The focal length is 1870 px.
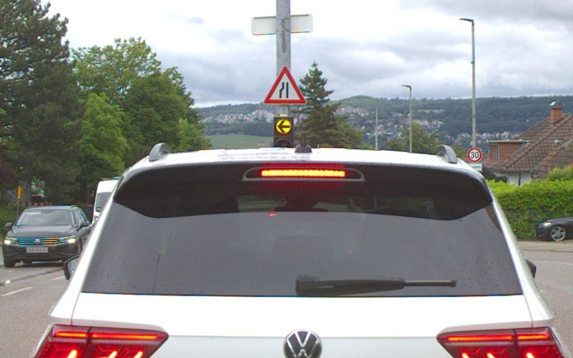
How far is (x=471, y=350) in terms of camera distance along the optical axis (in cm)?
539

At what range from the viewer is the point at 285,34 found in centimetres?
3566

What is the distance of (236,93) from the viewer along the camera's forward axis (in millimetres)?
35515

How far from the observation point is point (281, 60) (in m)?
35.6

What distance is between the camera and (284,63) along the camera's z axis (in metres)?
35.4

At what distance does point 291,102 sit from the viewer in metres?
35.5

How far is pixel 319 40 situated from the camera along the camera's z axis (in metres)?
35.5
